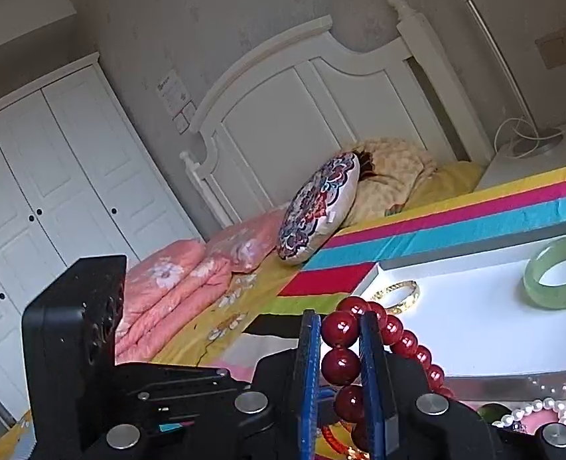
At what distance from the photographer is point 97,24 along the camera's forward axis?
2242 millimetres

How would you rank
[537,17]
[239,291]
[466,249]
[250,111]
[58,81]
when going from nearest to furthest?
[466,249] < [537,17] < [239,291] < [250,111] < [58,81]

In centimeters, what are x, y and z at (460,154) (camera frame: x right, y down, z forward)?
(54.1, -23.4, 115.8)

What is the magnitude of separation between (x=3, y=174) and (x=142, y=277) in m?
1.329

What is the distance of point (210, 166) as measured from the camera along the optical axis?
82.65 inches

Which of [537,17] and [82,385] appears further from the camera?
[537,17]

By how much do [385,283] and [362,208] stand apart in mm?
681

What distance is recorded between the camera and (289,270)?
130.0cm

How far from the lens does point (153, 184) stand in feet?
8.333

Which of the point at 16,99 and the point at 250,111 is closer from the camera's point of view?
the point at 250,111

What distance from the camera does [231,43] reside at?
160.4 cm

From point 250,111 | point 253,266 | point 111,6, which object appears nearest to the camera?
point 253,266

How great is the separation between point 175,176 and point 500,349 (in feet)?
7.957

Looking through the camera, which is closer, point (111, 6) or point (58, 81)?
point (111, 6)

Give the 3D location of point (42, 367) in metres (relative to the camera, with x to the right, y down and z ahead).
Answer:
(-0.098, 0.054, 0.137)

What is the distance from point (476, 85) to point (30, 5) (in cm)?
277.1

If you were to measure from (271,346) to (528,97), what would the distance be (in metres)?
0.978

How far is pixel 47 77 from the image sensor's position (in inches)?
85.55

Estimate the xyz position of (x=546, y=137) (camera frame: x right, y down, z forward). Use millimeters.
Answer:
(678, -244, 886)

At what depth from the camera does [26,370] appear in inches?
5.38

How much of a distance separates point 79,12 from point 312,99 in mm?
2055

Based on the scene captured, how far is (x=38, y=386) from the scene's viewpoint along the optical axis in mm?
138

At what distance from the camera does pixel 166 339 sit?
137.4cm
